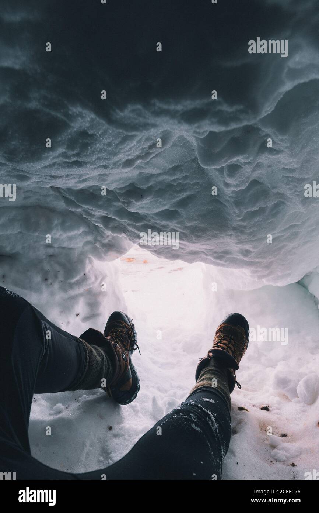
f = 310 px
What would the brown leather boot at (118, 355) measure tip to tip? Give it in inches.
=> 10.9 inches
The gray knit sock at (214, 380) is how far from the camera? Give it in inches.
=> 34.4 inches
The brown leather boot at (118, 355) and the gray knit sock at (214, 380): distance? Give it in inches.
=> 11.3 inches
